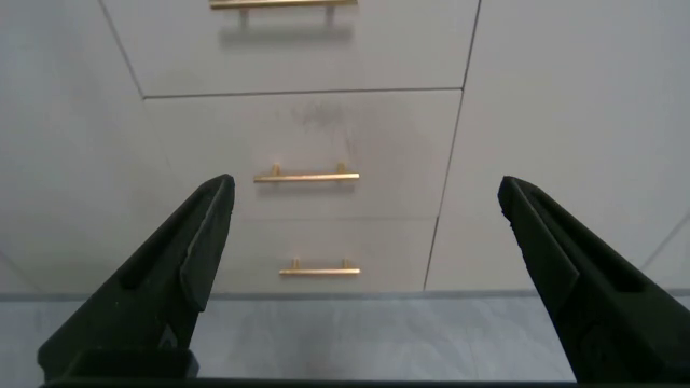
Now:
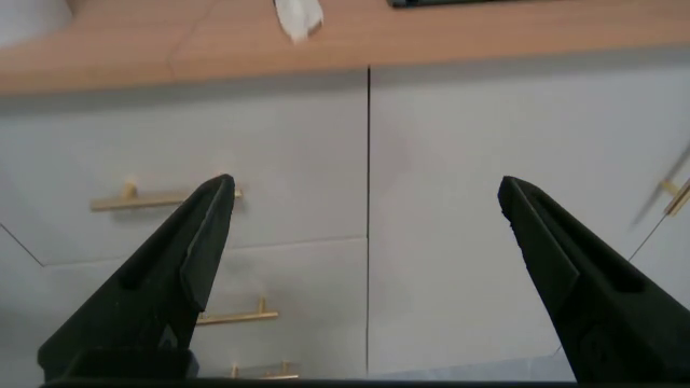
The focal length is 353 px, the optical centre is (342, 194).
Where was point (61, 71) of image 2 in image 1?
out of view
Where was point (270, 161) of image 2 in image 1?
out of view
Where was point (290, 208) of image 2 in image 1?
[404, 22]
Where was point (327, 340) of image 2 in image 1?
[397, 224]
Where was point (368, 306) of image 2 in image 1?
[448, 180]
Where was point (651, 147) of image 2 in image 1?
out of view
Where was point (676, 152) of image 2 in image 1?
out of view
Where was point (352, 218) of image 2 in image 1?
[460, 44]
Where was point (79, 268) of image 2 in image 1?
[188, 87]
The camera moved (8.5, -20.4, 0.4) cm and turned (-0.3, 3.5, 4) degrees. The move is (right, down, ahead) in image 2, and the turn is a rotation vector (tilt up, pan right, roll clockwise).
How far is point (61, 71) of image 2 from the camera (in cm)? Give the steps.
In image 1: out of view, so can't triangulate
Depth by eye ~ 24.8 cm
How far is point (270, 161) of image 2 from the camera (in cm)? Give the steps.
In image 1: out of view, so can't triangulate
Depth by eye ~ 32.4 cm
